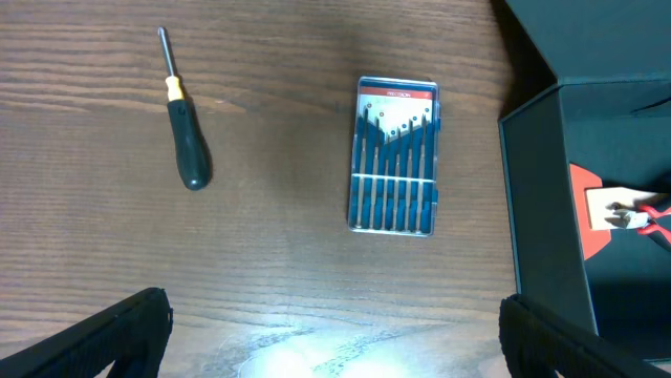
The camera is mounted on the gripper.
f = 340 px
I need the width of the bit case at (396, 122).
about 7.1 cm
